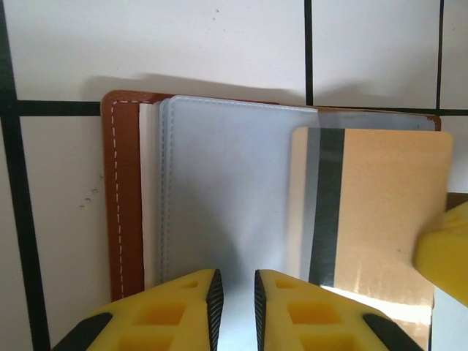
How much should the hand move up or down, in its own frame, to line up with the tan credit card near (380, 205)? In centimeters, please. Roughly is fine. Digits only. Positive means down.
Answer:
-2
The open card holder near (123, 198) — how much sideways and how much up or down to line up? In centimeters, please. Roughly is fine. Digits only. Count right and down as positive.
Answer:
-3, -3
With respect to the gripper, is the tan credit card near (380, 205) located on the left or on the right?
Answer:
right
